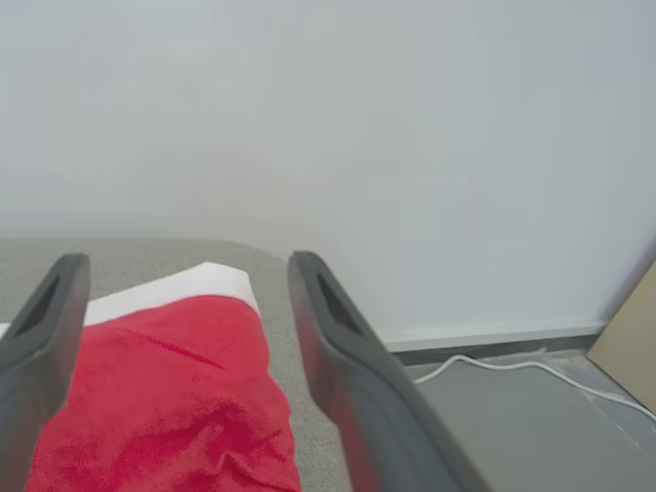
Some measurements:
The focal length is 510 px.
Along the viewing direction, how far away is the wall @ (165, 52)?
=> 0.415 m.
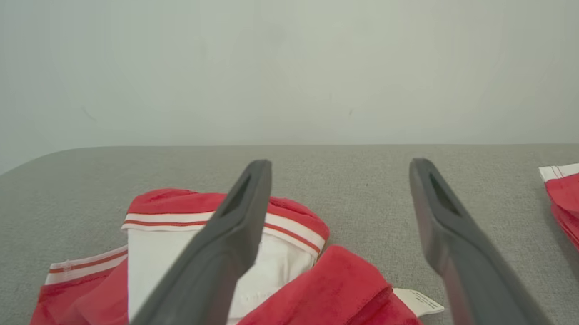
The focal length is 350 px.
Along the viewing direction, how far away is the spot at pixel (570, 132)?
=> 0.508 m.
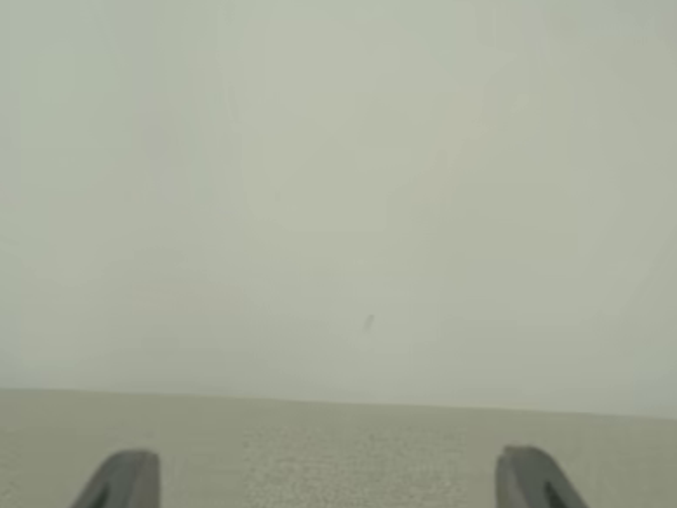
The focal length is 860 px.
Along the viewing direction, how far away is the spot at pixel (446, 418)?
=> 0.452 m.
